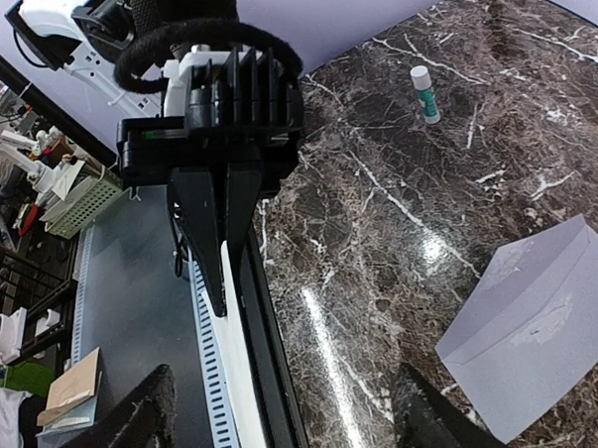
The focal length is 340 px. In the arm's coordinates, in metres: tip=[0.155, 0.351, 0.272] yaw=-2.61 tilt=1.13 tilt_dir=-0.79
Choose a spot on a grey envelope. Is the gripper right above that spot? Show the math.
Grey envelope: pixel (526, 336)
Spot straight below the gripper: (410, 401)
Gap right in the picture ≈ 0.126 m
Gap up in the picture ≈ 0.037 m
Picture right, in the arm's axes = (cos(yaw), sin(yaw)) = (cos(-2.61), sin(-2.61)) = (-0.862, -0.507)
Picture up, in the arm's axes = (-sin(yaw), cos(yaw)) = (0.507, -0.862)
Move = gap right × picture right + gap up × picture up = 0.126 × (-0.862, -0.507) + 0.037 × (0.507, -0.862) = (-0.090, -0.096) m
Goal = tip + move = (0.155, 0.351) + (-0.090, -0.096) = (0.065, 0.255) m
Length of the move = √((-0.090)² + (-0.096)²) = 0.132 m
Lined up (within 0.02 m)? 0.132 ≥ 0.02, so no
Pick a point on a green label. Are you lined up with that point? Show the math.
Green label: pixel (426, 95)
Spot straight below the gripper: (410, 401)
Gap right in the picture ≈ 0.105 m
Gap up in the picture ≈ 0.343 m
Picture right, in the arm's axes = (cos(yaw), sin(yaw)) = (cos(-2.61), sin(-2.61)) = (-0.862, -0.507)
Picture up, in the arm's axes = (-sin(yaw), cos(yaw)) = (0.507, -0.862)
Move = gap right × picture right + gap up × picture up = 0.105 × (-0.862, -0.507) + 0.343 × (0.507, -0.862) = (0.083, -0.349) m
Goal = tip + move = (0.155, 0.351) + (0.083, -0.349) = (0.238, 0.002) m
Length of the move = √(0.083² + (-0.349)²) = 0.359 m
Lined up (within 0.02 m)? 0.359 ≥ 0.02, so no
